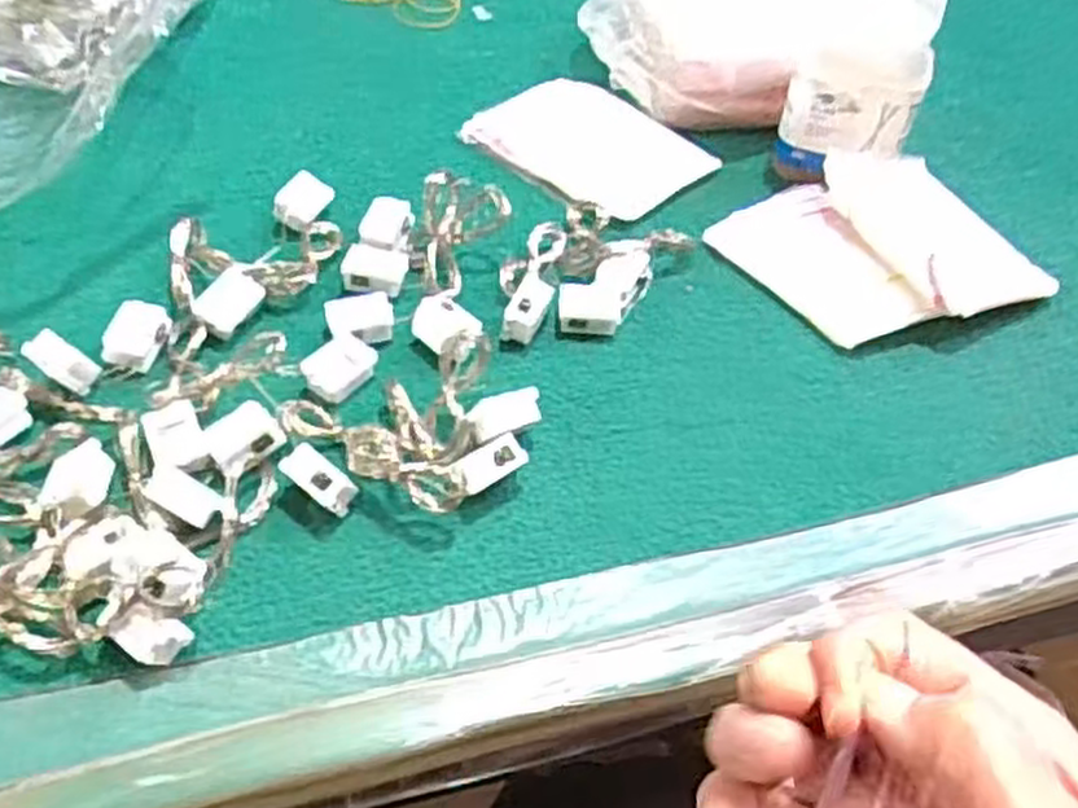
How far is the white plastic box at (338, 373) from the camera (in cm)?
41.2
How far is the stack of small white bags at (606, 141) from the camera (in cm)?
52.4
